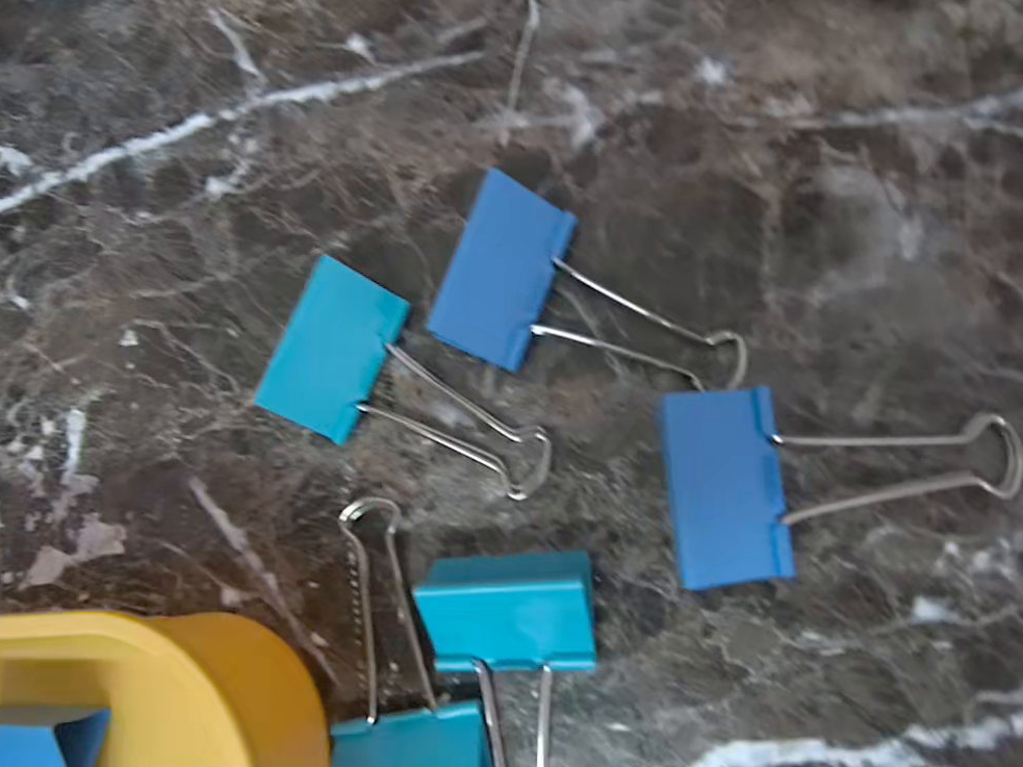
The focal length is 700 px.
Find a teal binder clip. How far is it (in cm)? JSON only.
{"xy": [348, 321], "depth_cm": 23.1}
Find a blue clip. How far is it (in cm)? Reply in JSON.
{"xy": [21, 755], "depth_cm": 23.3}
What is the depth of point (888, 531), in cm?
20.2
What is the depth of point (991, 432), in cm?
19.8
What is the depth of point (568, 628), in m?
0.21
